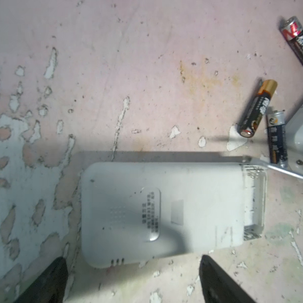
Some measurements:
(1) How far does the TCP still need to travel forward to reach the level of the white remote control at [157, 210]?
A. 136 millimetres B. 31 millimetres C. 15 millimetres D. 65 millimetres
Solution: C. 15 millimetres
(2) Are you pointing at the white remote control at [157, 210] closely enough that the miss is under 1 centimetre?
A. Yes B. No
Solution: B. No
